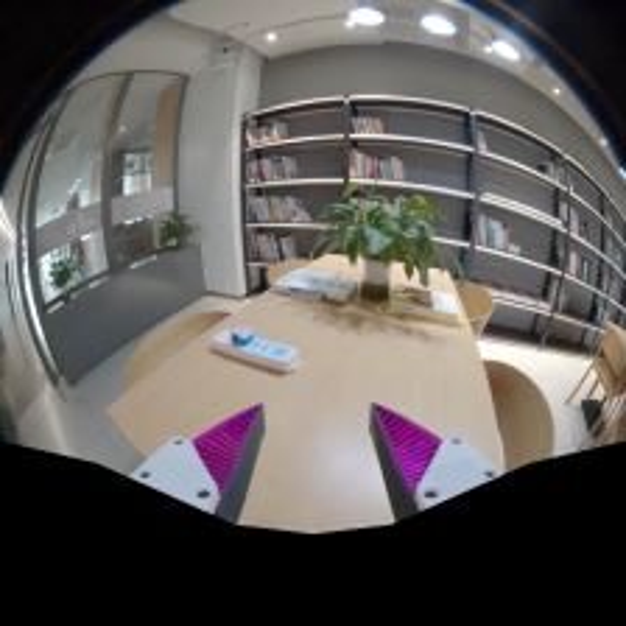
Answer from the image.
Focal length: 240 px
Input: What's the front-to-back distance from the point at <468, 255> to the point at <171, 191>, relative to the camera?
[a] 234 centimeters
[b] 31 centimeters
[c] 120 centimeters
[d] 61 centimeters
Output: d
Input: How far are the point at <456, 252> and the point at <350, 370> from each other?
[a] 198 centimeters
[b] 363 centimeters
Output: a
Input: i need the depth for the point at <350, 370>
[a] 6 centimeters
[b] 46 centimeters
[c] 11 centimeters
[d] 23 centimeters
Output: b
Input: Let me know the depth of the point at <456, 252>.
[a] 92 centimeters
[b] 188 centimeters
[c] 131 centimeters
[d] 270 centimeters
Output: b
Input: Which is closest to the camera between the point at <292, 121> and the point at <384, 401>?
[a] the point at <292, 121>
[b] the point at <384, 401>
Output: b
